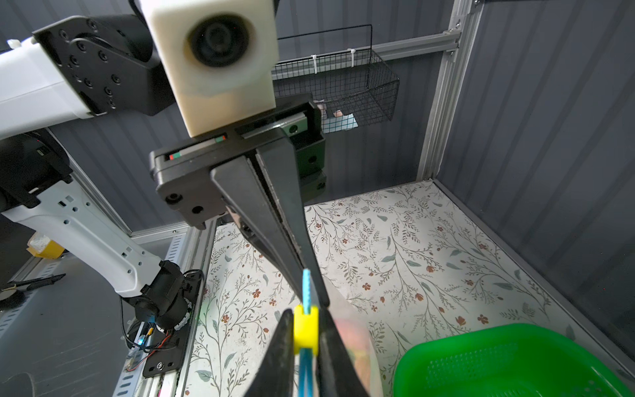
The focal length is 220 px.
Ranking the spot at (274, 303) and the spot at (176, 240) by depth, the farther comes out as the spot at (176, 240).
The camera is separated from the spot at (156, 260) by 16 inches.
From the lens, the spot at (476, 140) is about 23 inches away.
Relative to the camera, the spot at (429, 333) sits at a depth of 16 inches.
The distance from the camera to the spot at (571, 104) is 15 inches.
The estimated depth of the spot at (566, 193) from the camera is 16 inches.
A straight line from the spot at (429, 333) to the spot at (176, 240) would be 27 inches long.
